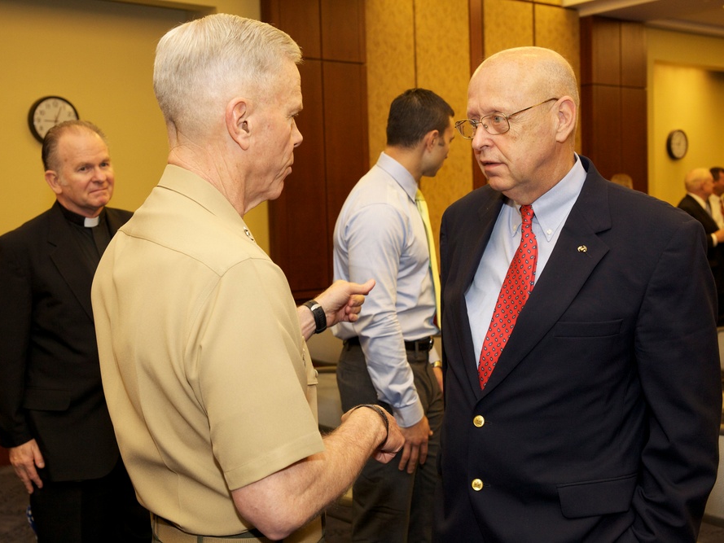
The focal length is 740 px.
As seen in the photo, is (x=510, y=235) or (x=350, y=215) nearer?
(x=510, y=235)

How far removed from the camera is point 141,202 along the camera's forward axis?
653 centimetres

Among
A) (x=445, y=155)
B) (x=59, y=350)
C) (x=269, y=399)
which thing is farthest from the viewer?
(x=445, y=155)

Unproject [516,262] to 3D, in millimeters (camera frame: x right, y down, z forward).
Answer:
(371, -21, 1776)

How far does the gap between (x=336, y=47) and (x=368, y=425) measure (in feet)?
20.3

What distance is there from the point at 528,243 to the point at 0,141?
5.37 m

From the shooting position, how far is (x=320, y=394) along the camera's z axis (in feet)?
12.3

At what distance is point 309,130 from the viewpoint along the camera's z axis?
693 centimetres

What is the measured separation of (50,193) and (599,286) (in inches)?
217

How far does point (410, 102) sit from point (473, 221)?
127cm

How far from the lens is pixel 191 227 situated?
1291 mm

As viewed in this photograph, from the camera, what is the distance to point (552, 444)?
64.0 inches

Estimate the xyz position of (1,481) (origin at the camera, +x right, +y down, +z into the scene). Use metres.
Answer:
(-2.36, 1.37, 4.78)

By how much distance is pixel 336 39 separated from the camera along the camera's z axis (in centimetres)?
709

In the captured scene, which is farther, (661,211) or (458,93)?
(458,93)

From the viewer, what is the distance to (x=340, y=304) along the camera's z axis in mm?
1859

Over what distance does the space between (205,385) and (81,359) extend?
159 cm

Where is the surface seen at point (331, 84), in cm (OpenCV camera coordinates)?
(-29, -180, 708)

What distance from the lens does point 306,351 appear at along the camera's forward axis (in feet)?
4.67

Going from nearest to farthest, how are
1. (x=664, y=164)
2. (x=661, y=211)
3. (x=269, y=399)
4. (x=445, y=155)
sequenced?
(x=269, y=399)
(x=661, y=211)
(x=445, y=155)
(x=664, y=164)

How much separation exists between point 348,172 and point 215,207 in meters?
5.91

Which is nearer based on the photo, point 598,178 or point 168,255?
point 168,255

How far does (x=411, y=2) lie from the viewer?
780cm
